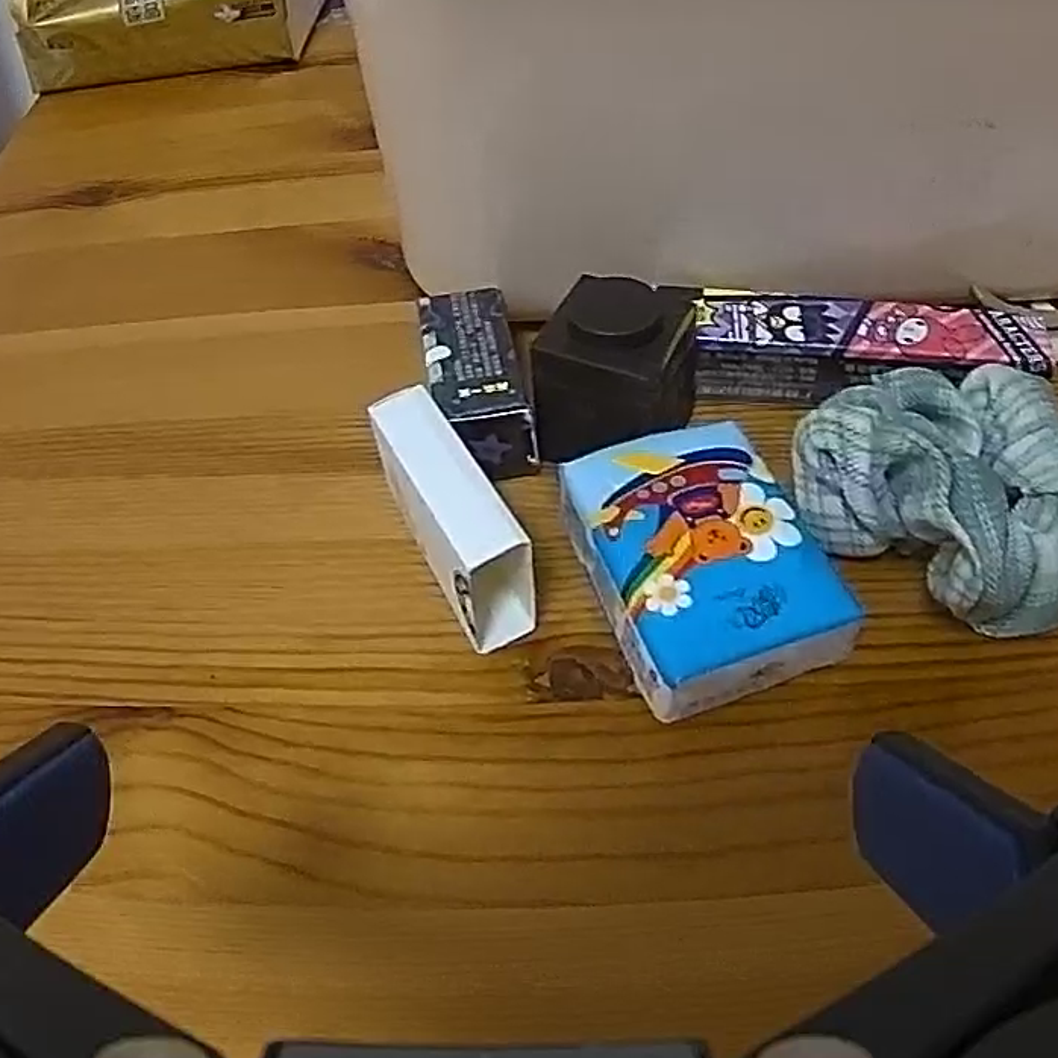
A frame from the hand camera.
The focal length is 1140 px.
> How much is the width of the blue cartoon tissue pack at x=714, y=588, in cm? No need to be exact. Digits only.
5
> Guess how far the dark box at x=470, y=356 is from the lens. Measure in cm. No need to be exact. Digits only.
29
> What distance is the blue cartoon tissue pack at x=714, y=588 from the camera at, in cm? No need to be exact. Digits only.
24
